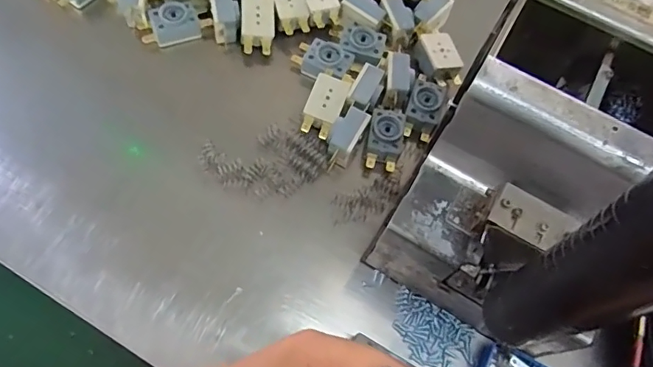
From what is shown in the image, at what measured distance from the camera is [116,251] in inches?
12.94

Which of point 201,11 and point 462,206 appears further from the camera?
point 201,11

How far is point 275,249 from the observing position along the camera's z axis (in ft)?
1.11

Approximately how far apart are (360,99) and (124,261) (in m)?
0.21

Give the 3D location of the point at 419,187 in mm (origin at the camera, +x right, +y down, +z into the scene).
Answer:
(54, 2, 282)

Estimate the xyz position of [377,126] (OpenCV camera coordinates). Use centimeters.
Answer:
(3.9, -4.3, 37.0)

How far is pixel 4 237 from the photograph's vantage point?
1.056 feet

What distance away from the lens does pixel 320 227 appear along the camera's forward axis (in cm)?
35.0

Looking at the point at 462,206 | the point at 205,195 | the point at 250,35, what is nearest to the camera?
the point at 462,206

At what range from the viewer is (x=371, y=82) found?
38.1 cm

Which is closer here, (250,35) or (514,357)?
(514,357)

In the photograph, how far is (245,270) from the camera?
330mm

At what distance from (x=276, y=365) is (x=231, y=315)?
112 millimetres

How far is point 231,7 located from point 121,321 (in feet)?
0.84

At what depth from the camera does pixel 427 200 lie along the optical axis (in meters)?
0.28

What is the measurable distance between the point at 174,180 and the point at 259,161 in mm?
65

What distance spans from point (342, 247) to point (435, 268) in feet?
0.27

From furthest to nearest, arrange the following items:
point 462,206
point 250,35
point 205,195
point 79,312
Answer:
1. point 250,35
2. point 205,195
3. point 79,312
4. point 462,206

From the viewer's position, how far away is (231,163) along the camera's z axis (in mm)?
355

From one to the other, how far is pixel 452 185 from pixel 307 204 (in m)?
0.11

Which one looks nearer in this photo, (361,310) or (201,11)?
(361,310)

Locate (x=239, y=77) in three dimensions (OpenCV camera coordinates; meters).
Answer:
(-0.076, -0.092, 0.422)

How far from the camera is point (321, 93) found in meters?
0.37
